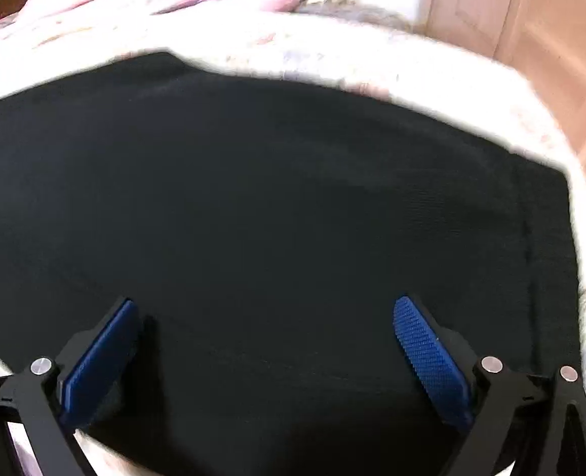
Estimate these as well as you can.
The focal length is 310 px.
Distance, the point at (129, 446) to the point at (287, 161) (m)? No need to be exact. 0.17 m
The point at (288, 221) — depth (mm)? 157 mm
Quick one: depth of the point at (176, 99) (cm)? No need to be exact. 22 cm
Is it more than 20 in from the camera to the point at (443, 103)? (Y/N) N
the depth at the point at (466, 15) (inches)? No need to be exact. 24 in
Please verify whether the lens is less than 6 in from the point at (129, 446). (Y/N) Y
